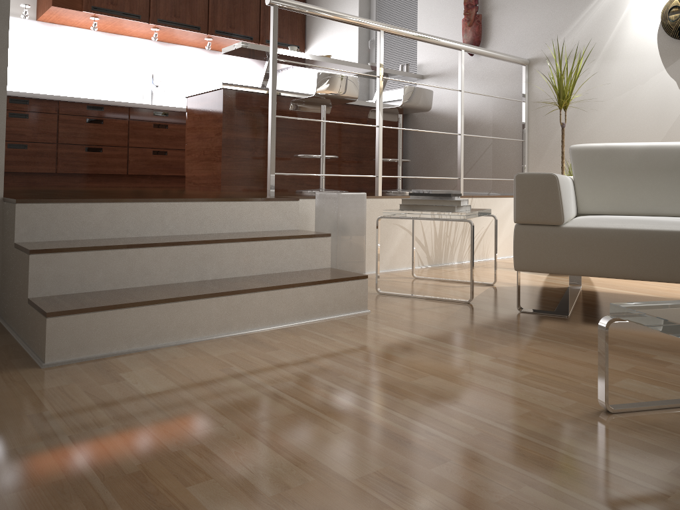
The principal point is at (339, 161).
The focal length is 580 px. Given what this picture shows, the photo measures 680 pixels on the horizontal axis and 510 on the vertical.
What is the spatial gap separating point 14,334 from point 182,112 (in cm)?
406

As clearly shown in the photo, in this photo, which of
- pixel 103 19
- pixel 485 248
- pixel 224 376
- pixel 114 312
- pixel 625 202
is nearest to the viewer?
pixel 224 376

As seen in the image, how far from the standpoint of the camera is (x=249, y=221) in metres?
2.61

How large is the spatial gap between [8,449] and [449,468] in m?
0.85

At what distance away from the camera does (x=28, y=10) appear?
5067 mm

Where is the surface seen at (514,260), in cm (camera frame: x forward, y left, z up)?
(230, -69, -39)

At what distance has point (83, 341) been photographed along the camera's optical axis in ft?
5.54

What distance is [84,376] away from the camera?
5.08ft

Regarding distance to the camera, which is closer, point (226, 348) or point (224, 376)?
point (224, 376)

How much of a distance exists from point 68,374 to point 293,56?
321 cm

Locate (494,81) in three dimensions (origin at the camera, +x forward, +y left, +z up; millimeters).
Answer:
(4700, -1248, 652)

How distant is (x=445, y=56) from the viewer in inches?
201

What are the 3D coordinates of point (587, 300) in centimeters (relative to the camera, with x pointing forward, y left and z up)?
(269, -114, -64)

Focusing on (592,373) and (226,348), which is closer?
(592,373)

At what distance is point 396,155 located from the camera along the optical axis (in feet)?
17.5

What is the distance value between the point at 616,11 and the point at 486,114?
1230mm

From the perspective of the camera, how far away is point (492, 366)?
5.53ft

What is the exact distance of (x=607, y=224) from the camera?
220 centimetres

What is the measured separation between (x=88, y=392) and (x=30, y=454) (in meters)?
0.33

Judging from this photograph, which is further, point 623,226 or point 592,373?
point 623,226

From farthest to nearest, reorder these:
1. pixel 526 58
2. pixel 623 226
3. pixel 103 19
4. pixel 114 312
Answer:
1. pixel 103 19
2. pixel 526 58
3. pixel 623 226
4. pixel 114 312

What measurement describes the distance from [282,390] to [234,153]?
295cm

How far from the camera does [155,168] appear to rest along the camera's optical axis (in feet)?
18.5
